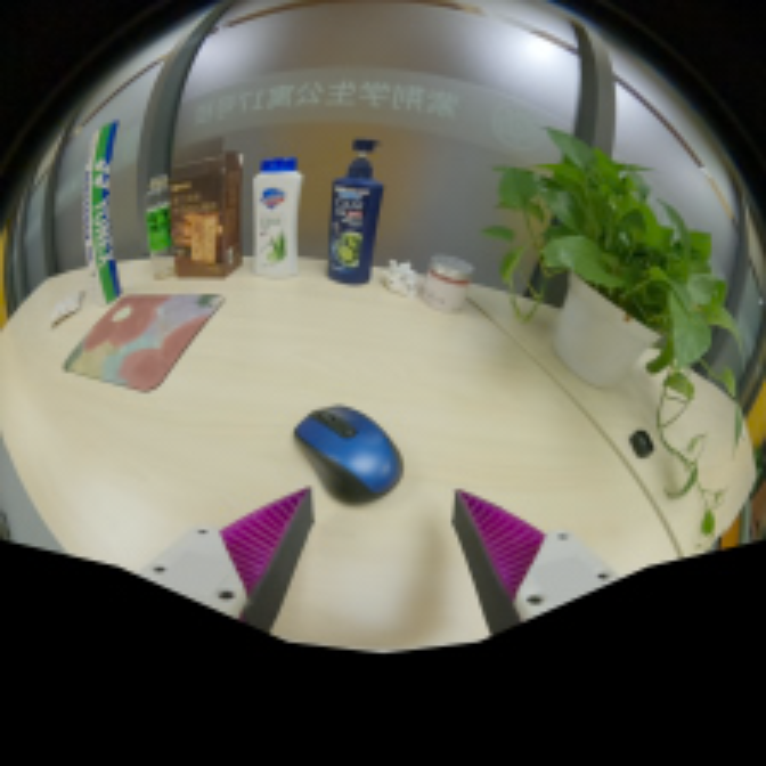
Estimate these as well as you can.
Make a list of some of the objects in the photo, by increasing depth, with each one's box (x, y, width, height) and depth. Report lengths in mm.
- small white object: [513, 530, 106, 89], 67 mm
- small white object: [140, 527, 106, 92], 67 mm
- blue computer mouse: [294, 407, 110, 96], 206 mm
- small white object: [554, 274, 106, 112], 333 mm
- brown box: [171, 150, 72, 127], 337 mm
- clear green bottle: [147, 174, 27, 106], 341 mm
- white bottle: [253, 157, 51, 120], 348 mm
- dark blue pump bottle: [328, 140, 55, 144], 364 mm
- small white object: [421, 253, 51, 58], 416 mm
- small white object: [383, 260, 38, 38], 460 mm

